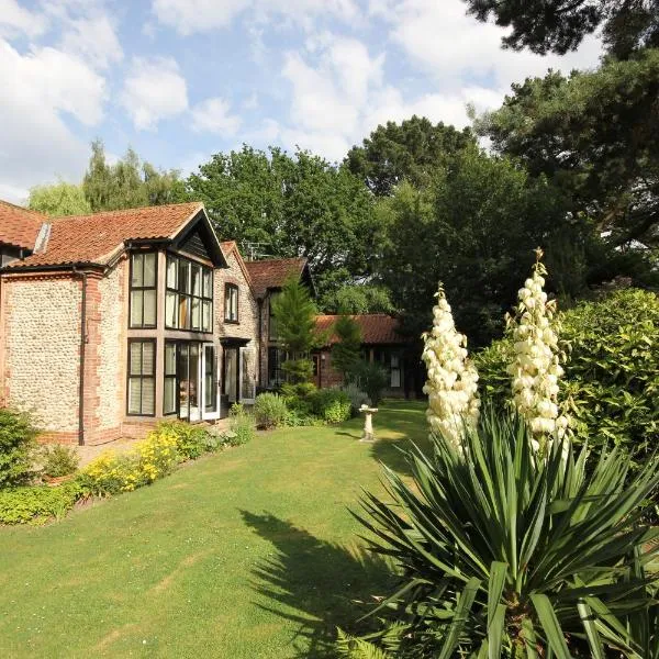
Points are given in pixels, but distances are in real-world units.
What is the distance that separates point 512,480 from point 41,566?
23.7 feet

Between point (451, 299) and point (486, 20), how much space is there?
35.4 feet

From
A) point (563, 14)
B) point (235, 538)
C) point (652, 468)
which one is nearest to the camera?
point (652, 468)

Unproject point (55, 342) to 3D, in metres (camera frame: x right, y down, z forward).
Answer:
(-8.57, 0.40, 15.48)

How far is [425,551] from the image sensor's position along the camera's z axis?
139 inches

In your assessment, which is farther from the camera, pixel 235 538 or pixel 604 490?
pixel 235 538

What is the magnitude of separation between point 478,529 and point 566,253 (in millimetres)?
15767

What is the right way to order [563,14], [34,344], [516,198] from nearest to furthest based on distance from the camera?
[563,14], [34,344], [516,198]

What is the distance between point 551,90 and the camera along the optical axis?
12.9 metres

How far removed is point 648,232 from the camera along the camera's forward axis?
921 inches

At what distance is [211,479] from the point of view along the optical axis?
36.9 ft

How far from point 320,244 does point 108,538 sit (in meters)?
30.4

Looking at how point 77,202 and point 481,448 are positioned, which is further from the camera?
point 77,202

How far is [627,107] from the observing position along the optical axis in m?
12.1

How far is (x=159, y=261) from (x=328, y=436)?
8.06 meters

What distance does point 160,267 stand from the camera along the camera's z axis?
16516 mm

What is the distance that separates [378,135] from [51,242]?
3912 centimetres

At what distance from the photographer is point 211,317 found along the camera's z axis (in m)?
20.1

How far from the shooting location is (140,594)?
609cm

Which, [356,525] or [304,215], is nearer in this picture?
[356,525]

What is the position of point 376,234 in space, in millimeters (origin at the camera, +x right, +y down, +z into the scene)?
(3399, -6919, 36031)

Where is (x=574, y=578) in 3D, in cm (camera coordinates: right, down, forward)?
(162, 164, 327)

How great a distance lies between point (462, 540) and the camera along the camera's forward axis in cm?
346
